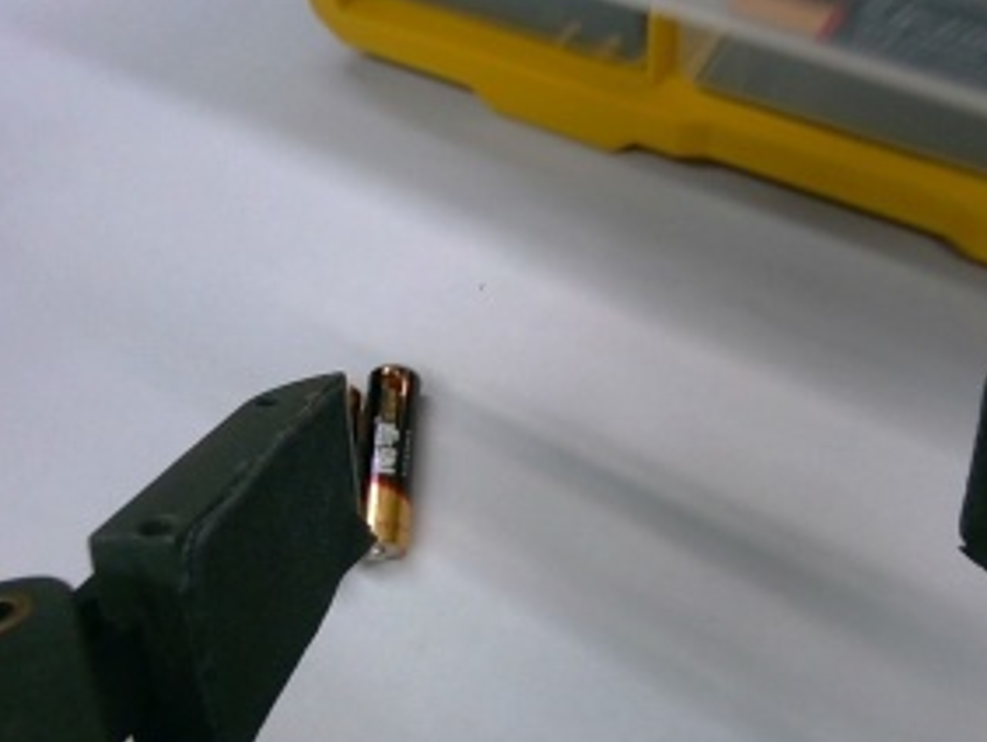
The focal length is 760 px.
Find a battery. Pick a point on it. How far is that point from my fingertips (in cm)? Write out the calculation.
Where the fingertips would meet: pixel (653, 407), depth ~ 11.2 cm
Battery: pixel (390, 400), depth ~ 19.5 cm
Ahead = object depth - fingertip depth = 19.5 - 11.2 = 8.3 cm
Right of the fingertips ~ -6.1 cm
Down from the fingertips ~ 0.3 cm
Straight-line distance = sqrt(ahead**2 + right**2 + down**2) = sqrt(8.3**2 + (-6.1)**2 + 0.3**2) = 10.3 cm
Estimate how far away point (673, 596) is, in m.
0.174
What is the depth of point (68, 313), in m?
0.231
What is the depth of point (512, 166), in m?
0.256
